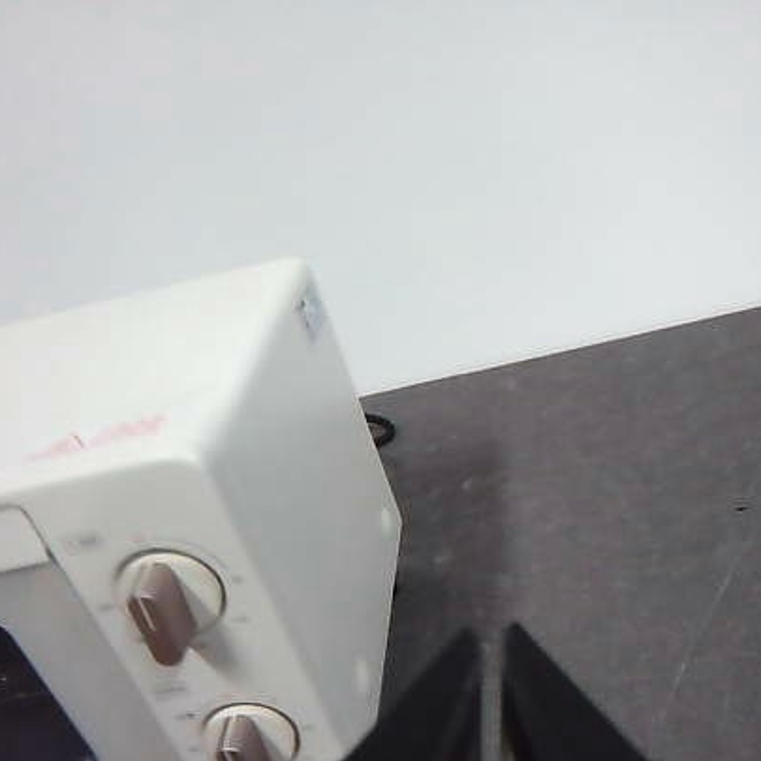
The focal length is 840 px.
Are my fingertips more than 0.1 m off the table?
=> yes
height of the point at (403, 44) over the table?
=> 0.268 m
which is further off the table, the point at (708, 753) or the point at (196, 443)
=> the point at (196, 443)
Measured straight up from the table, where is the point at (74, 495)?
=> 0.195 m
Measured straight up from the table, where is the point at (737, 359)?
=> 0.000 m
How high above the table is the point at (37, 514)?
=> 0.191 m
